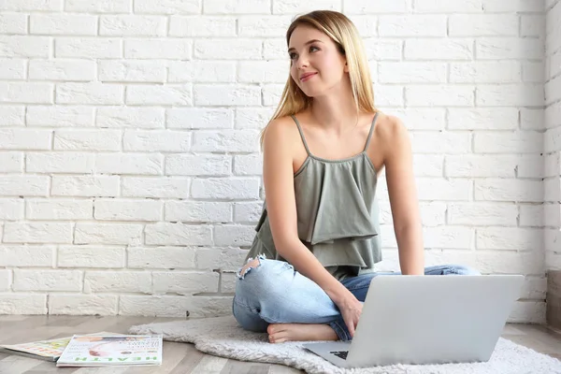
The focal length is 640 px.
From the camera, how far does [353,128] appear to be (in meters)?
2.10

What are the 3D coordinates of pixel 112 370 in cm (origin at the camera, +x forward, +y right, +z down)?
(149, -39, 42)

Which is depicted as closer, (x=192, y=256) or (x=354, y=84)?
(x=354, y=84)

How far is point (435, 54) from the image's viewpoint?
8.04 ft

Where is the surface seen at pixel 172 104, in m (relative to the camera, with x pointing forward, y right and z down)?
(2.47, -0.41, -0.32)

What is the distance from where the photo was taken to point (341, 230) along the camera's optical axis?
2.03 m

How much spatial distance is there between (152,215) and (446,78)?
4.05 feet

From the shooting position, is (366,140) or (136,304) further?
(136,304)

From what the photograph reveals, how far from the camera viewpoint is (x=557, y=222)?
230 centimetres

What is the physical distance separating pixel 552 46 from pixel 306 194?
43.5 inches

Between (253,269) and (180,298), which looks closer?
(253,269)

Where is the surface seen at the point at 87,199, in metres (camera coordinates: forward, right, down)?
(2.46, -0.74, 0.05)

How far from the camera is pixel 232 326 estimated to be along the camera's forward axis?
2.10 meters

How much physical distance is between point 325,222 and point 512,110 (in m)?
0.93

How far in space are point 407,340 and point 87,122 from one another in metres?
1.55

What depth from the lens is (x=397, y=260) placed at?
7.97ft

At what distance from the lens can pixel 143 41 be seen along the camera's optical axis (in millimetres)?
2482

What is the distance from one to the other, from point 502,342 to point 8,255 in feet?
5.86

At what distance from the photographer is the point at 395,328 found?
1.46 m

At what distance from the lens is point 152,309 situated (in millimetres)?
2447

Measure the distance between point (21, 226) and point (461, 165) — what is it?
168 centimetres
